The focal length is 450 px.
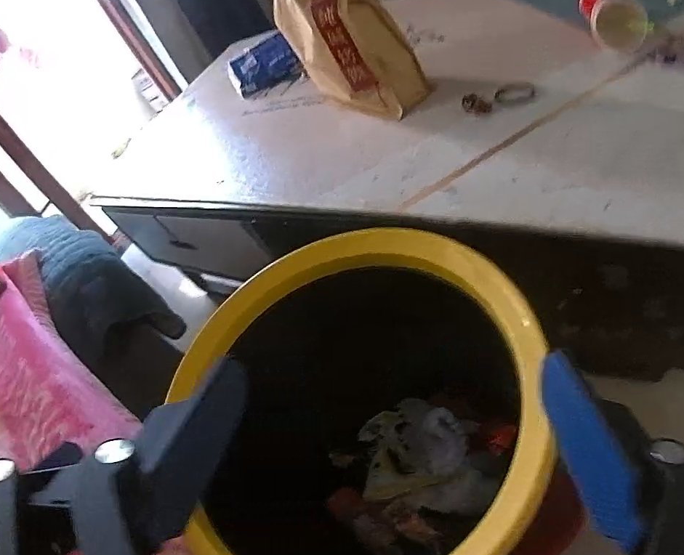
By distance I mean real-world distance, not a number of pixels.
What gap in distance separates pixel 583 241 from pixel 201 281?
1.095 meters

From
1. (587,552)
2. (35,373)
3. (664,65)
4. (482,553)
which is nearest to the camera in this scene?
(482,553)

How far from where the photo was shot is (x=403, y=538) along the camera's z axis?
0.383 meters

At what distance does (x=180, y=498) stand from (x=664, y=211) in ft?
1.321

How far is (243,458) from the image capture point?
1.138ft

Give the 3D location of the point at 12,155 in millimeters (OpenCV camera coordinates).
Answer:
(-1320, -446, 1373)

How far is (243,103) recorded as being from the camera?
0.869 metres

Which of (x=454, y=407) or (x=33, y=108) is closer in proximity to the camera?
(x=454, y=407)

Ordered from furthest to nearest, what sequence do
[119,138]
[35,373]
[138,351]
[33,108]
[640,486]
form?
[119,138], [33,108], [138,351], [35,373], [640,486]

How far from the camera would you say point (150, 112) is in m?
2.777

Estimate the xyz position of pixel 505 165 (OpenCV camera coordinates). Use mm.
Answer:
(168, -115, 432)

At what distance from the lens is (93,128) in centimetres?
242.2

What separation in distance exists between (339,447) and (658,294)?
366 mm

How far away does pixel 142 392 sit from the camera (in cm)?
81.2

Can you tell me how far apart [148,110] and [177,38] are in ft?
4.711

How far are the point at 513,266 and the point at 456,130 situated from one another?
0.184 meters

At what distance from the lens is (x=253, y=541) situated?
0.283m

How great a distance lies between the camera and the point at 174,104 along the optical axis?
44.90 inches

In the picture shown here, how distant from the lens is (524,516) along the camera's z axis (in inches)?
6.81

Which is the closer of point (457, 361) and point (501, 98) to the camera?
point (457, 361)

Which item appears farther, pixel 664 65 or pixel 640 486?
pixel 664 65

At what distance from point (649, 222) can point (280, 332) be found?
0.330 metres

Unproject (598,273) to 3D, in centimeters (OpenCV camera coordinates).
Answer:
(24.3, -0.1, 37.7)
